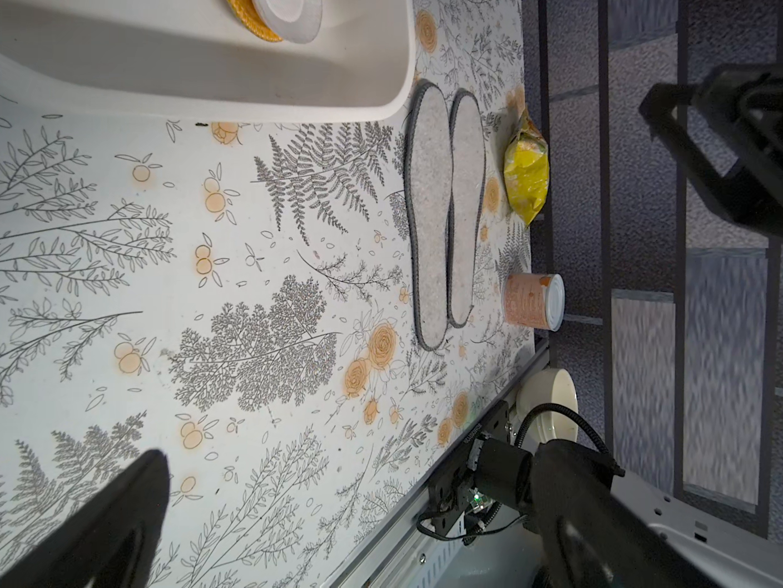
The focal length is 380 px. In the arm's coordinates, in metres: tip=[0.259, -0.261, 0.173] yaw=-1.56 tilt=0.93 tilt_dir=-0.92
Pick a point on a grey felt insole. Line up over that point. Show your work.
Grey felt insole: pixel (427, 174)
Spot straight below the gripper: (135, 360)
Offset right in the image ≈ 0.270 m
Offset up in the image ≈ 0.134 m
Image right, in the arm's axes = (cos(yaw), sin(yaw)) = (cos(-1.56), sin(-1.56)) = (0.011, -1.000)
Image up, in the arm's axes = (-sin(yaw), cos(yaw)) = (1.000, 0.011)
Move = offset right × image right + offset up × image up = 0.270 × (0.011, -1.000) + 0.134 × (1.000, 0.011) = (0.137, -0.269) m
New position = tip + move = (0.259, -0.261) + (0.137, -0.269) = (0.396, -0.530) m
Distance to move = √(0.137² + (-0.269)²) = 0.302 m
Lined up already (within 0.02 m)? 0.302 ≥ 0.02, so no
